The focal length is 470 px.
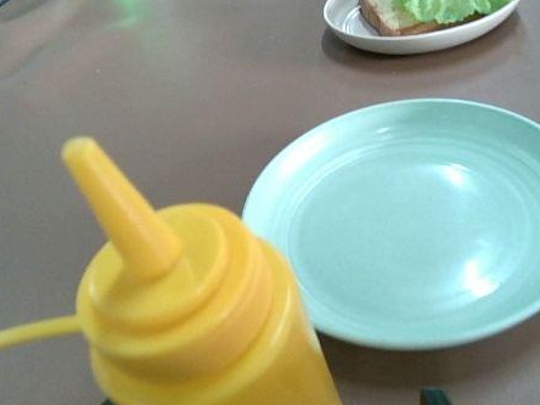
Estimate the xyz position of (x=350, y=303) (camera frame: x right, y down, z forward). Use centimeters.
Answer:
(4.3, 5.3, 24.4)

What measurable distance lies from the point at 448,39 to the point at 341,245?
0.24m

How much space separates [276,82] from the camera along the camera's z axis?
46.8 cm

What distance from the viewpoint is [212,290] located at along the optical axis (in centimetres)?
8.6

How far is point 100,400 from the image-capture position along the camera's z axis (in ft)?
0.84

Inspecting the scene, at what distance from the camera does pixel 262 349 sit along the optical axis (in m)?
0.09

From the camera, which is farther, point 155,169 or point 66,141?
point 66,141

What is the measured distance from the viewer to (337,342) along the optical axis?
0.24m

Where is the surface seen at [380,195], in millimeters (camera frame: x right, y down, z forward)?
(72, -5, 303)

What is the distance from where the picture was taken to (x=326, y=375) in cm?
12.6

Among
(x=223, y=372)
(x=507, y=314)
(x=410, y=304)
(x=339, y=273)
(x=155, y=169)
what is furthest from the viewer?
(x=155, y=169)

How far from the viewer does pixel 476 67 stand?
1.299ft

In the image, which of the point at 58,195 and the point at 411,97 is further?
the point at 58,195

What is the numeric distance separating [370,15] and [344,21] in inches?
1.24

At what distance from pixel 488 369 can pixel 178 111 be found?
0.37m

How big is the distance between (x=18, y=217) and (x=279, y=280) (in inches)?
14.70

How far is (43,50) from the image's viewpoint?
71.7 centimetres

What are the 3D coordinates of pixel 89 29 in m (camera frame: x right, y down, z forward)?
(-0.263, -0.253, 0.733)

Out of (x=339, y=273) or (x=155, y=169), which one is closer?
(x=339, y=273)

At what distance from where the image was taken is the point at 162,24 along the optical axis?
2.207 ft

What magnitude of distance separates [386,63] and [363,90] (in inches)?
1.86

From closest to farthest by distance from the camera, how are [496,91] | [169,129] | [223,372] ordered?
[223,372] → [496,91] → [169,129]
